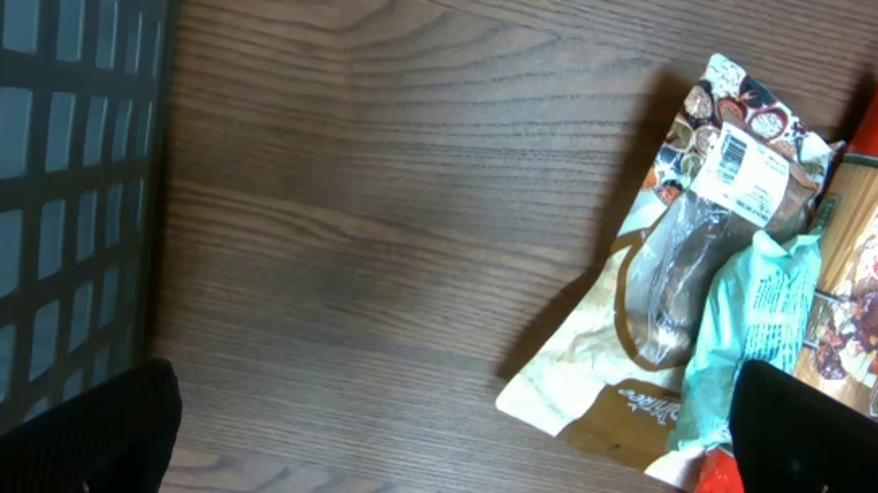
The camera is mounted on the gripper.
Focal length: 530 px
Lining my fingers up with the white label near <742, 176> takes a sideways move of 0.151 m to the right.
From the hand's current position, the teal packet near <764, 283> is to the right.
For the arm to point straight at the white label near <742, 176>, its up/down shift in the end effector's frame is 0.034 m down.
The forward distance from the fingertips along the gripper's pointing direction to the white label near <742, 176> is 0.177 m.
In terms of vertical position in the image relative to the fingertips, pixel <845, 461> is further down.
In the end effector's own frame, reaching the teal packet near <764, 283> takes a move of 0.159 m to the right, 0.079 m down and 0.148 m forward.
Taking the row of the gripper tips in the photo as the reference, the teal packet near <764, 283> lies above it.
